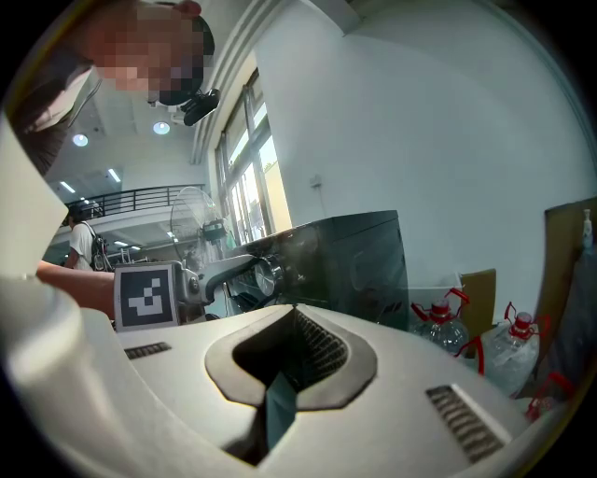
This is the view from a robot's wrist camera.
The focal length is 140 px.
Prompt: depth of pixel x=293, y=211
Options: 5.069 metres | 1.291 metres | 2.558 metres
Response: 1.291 metres

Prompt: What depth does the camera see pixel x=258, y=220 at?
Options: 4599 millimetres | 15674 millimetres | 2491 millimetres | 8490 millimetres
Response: 2491 millimetres

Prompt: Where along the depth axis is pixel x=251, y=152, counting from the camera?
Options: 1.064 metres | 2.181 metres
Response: 2.181 metres

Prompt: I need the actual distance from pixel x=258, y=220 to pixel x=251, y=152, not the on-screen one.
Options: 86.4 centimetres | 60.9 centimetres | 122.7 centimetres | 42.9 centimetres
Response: 122.7 centimetres

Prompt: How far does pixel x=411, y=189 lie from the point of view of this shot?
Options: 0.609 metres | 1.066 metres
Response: 0.609 metres

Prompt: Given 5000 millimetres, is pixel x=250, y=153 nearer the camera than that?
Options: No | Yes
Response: Yes

